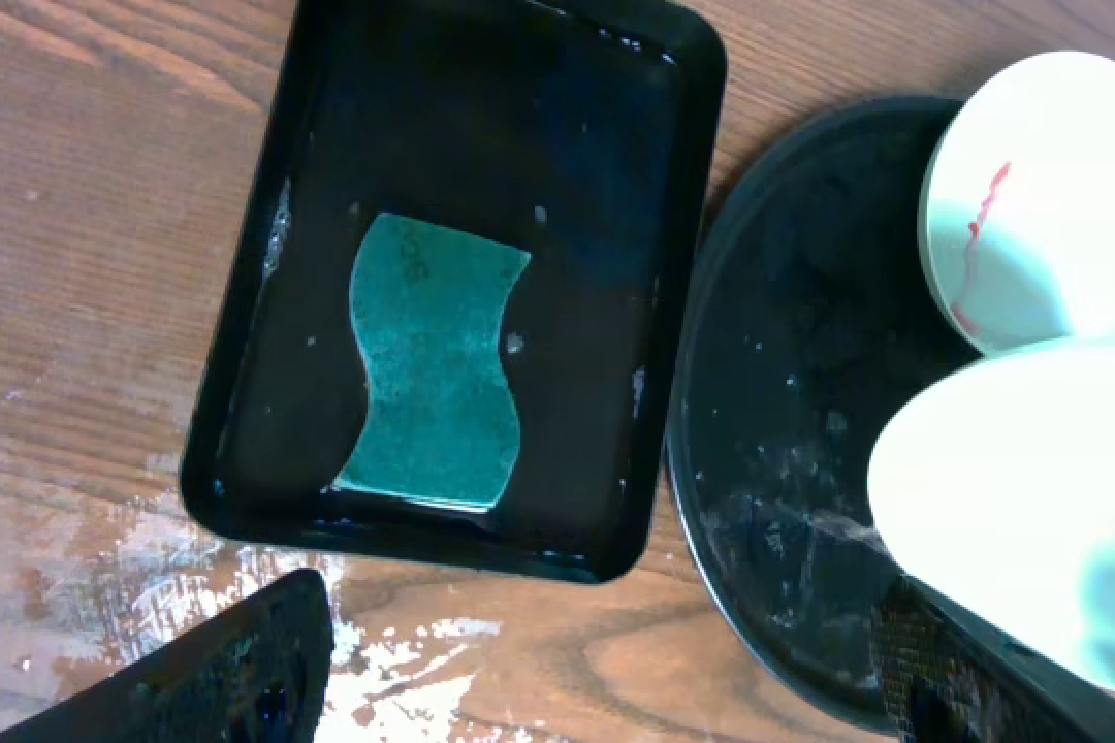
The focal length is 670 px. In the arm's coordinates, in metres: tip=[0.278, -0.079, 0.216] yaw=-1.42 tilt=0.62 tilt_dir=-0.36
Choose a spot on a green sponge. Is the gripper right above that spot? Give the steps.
Green sponge: at (436, 275)
Spot straight below the gripper: (442, 481)
Error right in the image: about -0.005 m
Error up in the image: about 0.093 m
Image right, in the arm's axes = (cos(yaw), sin(yaw)) = (cos(-1.42), sin(-1.42)) = (0.150, -0.989)
Image up, in the arm's axes = (-sin(yaw), cos(yaw)) = (0.989, 0.150)
Move = error right * image right + error up * image up = -0.005 * (0.150, -0.989) + 0.093 * (0.989, 0.150) = (0.091, 0.019) m
New position = tip + move = (0.278, -0.079) + (0.091, 0.019) = (0.369, -0.060) m
Distance to move = sqrt(0.091^2 + 0.019^2) = 0.093 m
Lined up (within 0.02 m)? 0.093 >= 0.02, so no
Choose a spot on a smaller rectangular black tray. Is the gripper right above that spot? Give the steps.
Smaller rectangular black tray: at (482, 114)
Spot straight below the gripper: (442, 481)
Error right in the image: about 0.014 m
Error up in the image: about 0.174 m
Image right, in the arm's axes = (cos(yaw), sin(yaw)) = (cos(-1.42), sin(-1.42)) = (0.150, -0.989)
Image up, in the arm's axes = (-sin(yaw), cos(yaw)) = (0.989, 0.150)
Move = error right * image right + error up * image up = 0.014 * (0.150, -0.989) + 0.174 * (0.989, 0.150) = (0.174, 0.012) m
New position = tip + move = (0.278, -0.079) + (0.174, 0.012) = (0.452, -0.067) m
Distance to move = sqrt(0.174^2 + 0.012^2) = 0.174 m
Lined up (within 0.02 m)? 0.174 >= 0.02, so no
